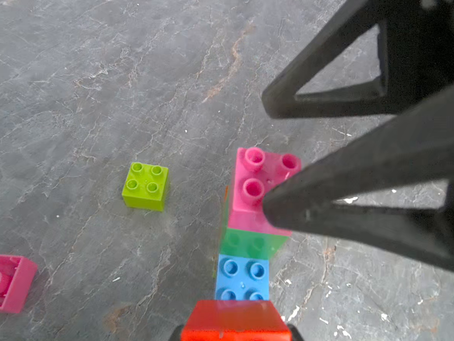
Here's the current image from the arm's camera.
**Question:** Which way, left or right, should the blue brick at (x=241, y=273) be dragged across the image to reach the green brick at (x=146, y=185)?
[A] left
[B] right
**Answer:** A

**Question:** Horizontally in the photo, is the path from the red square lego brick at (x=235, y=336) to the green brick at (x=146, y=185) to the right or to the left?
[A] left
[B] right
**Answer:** A

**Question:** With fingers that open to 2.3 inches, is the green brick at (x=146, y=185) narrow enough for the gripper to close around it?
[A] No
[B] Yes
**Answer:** B

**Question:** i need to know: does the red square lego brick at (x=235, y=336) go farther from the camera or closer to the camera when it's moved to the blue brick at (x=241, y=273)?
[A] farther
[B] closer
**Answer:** A

